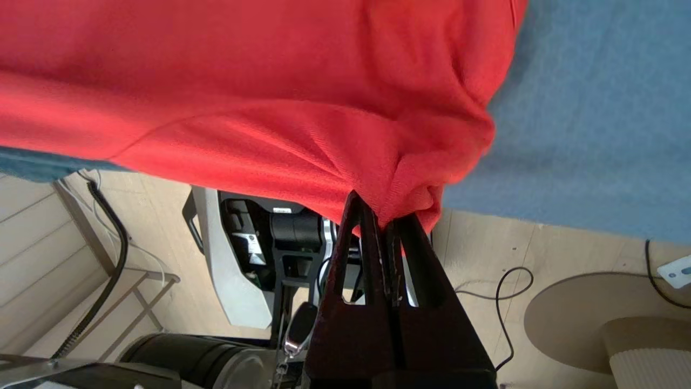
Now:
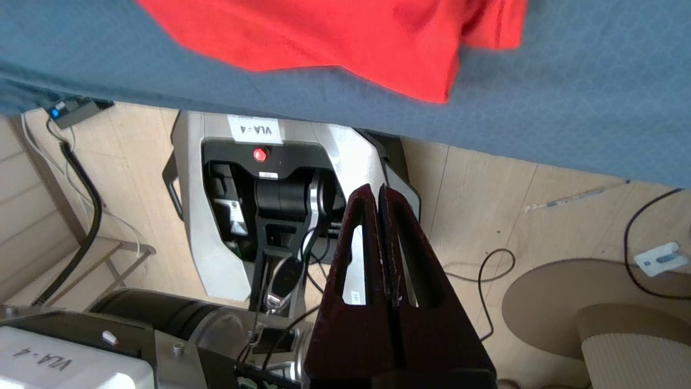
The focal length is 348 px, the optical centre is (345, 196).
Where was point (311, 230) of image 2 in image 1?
[326, 260]
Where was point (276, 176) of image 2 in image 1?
[290, 211]
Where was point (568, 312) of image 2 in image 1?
[593, 326]
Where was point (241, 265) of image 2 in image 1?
[260, 293]
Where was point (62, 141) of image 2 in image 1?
[90, 181]
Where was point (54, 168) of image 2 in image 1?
[83, 206]
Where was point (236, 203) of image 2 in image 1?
[253, 236]
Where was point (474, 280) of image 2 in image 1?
[491, 297]
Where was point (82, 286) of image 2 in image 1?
[113, 316]
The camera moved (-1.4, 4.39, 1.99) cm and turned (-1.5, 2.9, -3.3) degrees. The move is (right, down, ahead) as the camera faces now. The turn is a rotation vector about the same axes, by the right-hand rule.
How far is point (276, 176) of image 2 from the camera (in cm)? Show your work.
In image 1: (290, 211)
Lens distortion: small
Corrected for the turn = (290, 211) rotated by (1.5, -2.9, 3.3) degrees = (271, 198)
Parallax in y = 198 - 176 = 22 px
Pixels from centre = 198 - 196 = 2 px
Depth = (focal length × move down - pixels from centre × move ahead) / parallax = (348 × 4.39 - 2 × 1.99) / 22 = (1527.72 - 3.98) / 22 = 1523.74 / 22 = 69.3 cm
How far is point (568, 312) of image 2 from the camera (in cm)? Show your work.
In image 1: (593, 326)
Lens distortion: small
Corrected for the turn = (593, 326) rotated by (1.5, -2.9, 3.3) degrees = (558, 325)
Parallax in y = 325 - 312 = 13 px
Pixels from centre = 325 - 196 = 129 px
Depth = (focal length × move down - pixels from centre × move ahead) / parallax = (348 × 4.39 - 129 × 1.99) / 13 = (1527.72 - 256.71) / 13 = 1271.01 / 13 = 97.8 cm
